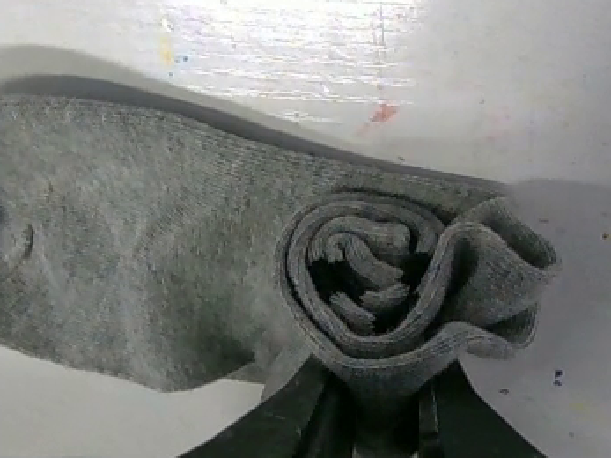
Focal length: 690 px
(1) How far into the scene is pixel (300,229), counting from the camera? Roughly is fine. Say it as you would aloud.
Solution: Fifteen centimetres
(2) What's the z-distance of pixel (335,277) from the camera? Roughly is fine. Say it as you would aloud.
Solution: Fourteen centimetres
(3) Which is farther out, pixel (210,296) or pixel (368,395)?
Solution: Pixel (210,296)
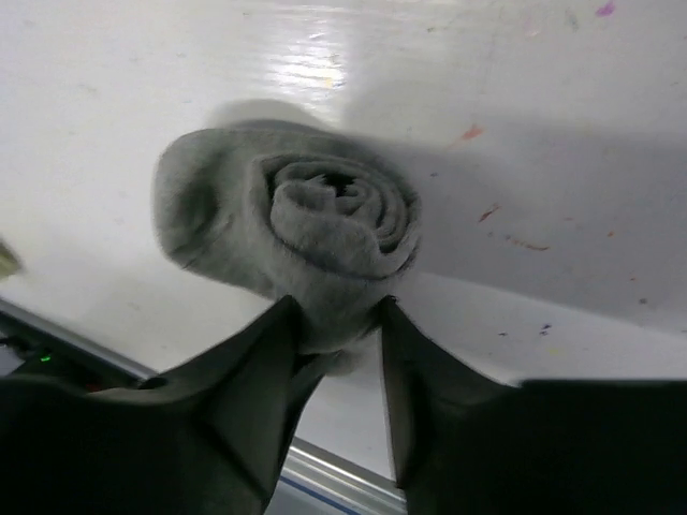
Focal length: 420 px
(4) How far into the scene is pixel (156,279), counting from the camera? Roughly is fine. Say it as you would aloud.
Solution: Twenty-six centimetres
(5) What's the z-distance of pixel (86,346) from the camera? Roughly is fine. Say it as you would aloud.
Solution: Thirty-nine centimetres
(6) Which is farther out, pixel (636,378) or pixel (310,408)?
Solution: Pixel (310,408)
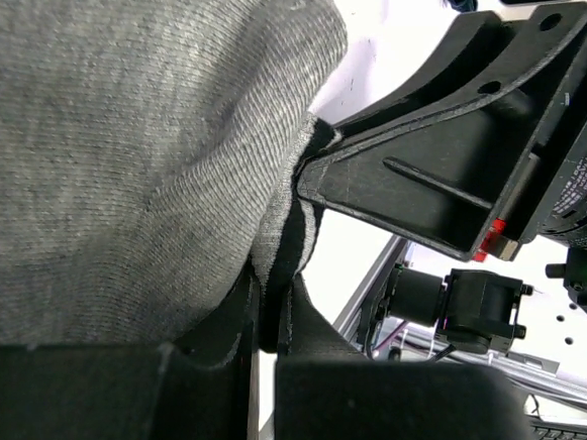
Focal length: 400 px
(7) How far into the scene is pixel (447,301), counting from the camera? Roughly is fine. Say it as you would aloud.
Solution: Forty-four centimetres
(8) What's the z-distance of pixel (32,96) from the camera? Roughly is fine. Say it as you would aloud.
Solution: Seven centimetres
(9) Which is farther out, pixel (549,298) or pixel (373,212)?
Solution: Pixel (549,298)
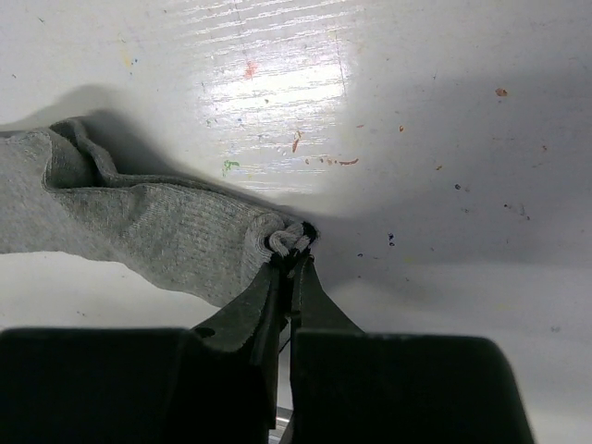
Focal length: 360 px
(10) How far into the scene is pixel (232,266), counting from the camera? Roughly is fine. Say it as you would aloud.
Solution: Seventeen centimetres
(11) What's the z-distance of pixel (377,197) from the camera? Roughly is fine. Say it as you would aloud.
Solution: Thirteen centimetres
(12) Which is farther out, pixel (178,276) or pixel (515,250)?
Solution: Pixel (178,276)
